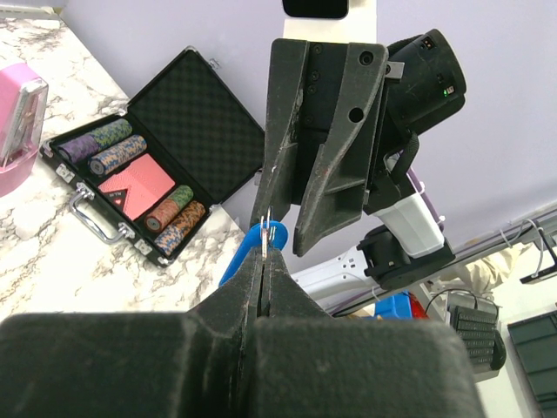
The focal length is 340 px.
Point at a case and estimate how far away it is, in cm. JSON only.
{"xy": [200, 134], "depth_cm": 77.5}
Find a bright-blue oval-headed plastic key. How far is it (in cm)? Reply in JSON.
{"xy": [252, 239], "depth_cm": 14.8}
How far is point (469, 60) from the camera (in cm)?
64.7
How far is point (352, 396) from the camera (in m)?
0.029
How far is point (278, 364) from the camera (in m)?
0.031
